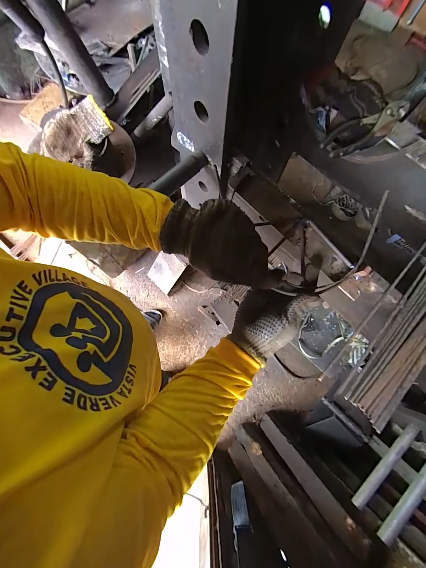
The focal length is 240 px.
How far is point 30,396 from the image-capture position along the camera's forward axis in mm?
167

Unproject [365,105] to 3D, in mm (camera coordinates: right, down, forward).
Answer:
(274, -320, 426)

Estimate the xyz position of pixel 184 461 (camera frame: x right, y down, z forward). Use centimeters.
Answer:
(-3.3, 20.1, 26.8)

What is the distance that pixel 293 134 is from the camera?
656 mm

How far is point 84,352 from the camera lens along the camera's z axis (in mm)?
233

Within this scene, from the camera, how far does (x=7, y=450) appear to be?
13.9 cm

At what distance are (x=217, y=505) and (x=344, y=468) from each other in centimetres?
52.1

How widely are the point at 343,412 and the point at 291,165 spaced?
1382 millimetres

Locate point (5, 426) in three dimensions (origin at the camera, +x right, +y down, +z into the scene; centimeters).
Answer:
(-12.7, 8.7, 14.5)

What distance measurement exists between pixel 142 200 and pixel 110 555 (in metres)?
0.335

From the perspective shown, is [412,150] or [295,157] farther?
[295,157]

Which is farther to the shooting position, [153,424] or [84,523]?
[153,424]

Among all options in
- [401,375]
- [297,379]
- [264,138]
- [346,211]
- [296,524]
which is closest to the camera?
[401,375]

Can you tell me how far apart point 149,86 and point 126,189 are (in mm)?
473

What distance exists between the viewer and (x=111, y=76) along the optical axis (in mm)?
672

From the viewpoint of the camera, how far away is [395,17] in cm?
161.7

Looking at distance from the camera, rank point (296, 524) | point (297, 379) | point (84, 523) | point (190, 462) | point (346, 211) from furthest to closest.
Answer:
point (346, 211) > point (297, 379) > point (296, 524) > point (190, 462) > point (84, 523)

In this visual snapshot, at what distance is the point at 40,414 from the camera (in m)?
0.166

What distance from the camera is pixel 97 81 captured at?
53.8cm

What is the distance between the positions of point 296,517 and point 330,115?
3.584 ft

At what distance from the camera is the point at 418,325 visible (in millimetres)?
345

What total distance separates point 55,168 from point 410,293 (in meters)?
0.524

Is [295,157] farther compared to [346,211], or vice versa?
[295,157]
